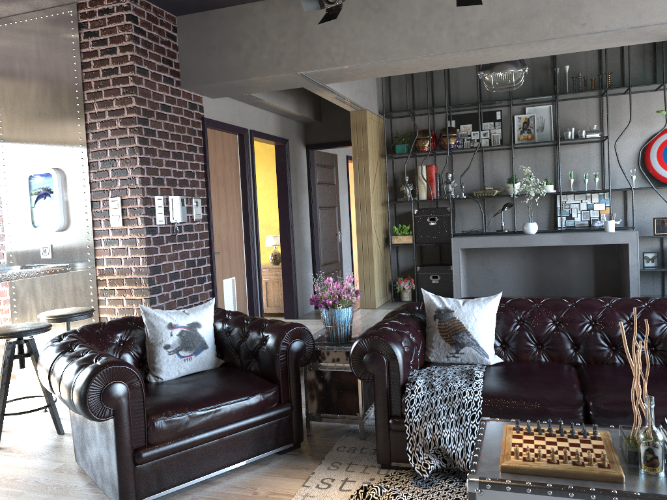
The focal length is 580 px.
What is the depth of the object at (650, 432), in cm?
211.3
